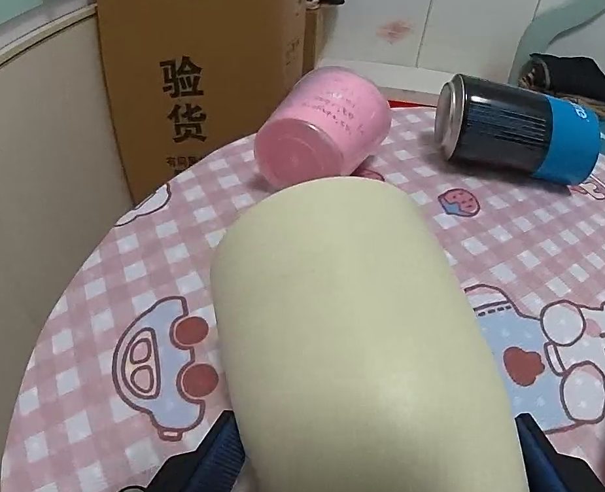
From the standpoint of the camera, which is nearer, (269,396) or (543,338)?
(269,396)

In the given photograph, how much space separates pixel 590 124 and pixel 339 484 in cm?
27.5

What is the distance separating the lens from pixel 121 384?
150 millimetres

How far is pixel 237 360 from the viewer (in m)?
0.100

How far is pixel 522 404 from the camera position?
13.7 centimetres

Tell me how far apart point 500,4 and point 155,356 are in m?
1.595

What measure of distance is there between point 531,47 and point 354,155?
1499mm

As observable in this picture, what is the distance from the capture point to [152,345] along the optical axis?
6.45 inches

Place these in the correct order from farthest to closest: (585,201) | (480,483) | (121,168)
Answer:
1. (121,168)
2. (585,201)
3. (480,483)

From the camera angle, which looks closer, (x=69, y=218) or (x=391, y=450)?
(x=391, y=450)

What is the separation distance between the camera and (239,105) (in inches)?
34.55

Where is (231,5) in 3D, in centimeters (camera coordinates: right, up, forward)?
(-16.4, 49.2, 70.7)

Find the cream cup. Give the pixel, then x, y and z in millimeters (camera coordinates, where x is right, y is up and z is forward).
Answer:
[364, 386], at (12, -28, 77)

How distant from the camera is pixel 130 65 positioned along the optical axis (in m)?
0.812

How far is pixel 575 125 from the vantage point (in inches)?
8.54

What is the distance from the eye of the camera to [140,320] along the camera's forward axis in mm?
174

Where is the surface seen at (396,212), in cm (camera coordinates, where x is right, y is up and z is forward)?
(2.5, 1.0, 10.9)

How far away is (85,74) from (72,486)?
0.927 m
